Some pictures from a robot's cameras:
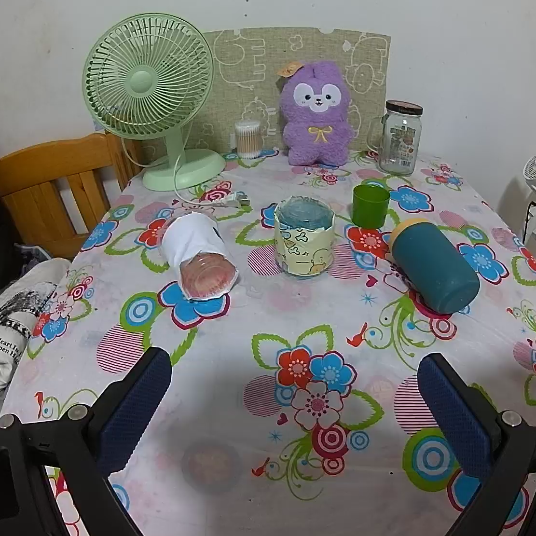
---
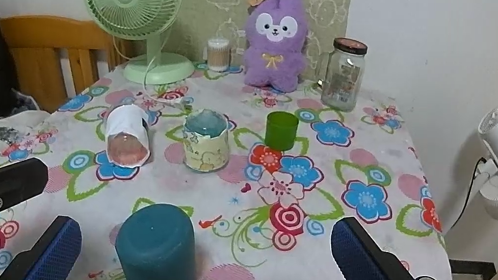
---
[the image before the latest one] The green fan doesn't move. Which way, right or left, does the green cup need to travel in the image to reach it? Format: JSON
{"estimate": "left"}
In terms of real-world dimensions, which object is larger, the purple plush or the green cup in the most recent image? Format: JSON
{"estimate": "purple plush"}
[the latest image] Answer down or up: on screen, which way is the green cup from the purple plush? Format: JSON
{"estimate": "down"}
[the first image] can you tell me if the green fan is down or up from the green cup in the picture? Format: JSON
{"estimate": "up"}
